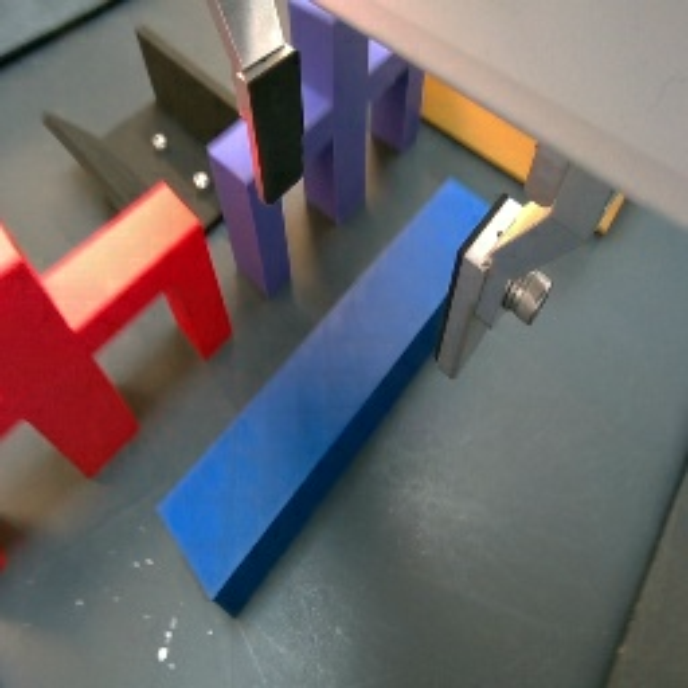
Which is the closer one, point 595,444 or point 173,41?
point 595,444

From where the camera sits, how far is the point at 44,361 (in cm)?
16.2

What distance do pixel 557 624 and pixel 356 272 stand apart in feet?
0.56

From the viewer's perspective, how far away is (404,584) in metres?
0.18

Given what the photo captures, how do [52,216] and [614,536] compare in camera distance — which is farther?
[52,216]

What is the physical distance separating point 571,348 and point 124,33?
1.415ft

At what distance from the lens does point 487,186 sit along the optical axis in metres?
0.29

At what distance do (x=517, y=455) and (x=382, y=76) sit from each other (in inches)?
7.02

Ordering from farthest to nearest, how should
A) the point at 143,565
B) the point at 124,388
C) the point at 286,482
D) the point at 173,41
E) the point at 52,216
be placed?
the point at 173,41, the point at 52,216, the point at 124,388, the point at 143,565, the point at 286,482

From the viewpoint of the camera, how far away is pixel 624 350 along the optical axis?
23.4 cm

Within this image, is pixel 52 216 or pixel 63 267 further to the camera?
pixel 52 216

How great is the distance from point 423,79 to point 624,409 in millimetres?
199

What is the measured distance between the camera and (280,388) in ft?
0.61

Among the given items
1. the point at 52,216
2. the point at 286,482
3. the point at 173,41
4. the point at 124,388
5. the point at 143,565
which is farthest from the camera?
the point at 173,41

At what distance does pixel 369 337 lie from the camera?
196 millimetres

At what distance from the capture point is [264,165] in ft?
0.56

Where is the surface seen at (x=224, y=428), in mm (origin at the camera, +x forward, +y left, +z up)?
(219, 58, -33)

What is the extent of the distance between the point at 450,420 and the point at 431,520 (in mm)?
41

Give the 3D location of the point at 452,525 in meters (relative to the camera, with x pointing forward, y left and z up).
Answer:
(0.196, -0.055, -0.064)

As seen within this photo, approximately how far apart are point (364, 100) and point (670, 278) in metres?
0.20

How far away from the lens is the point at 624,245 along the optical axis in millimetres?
267

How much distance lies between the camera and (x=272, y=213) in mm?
223

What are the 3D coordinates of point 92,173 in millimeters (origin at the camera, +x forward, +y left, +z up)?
(257, 151, 79)
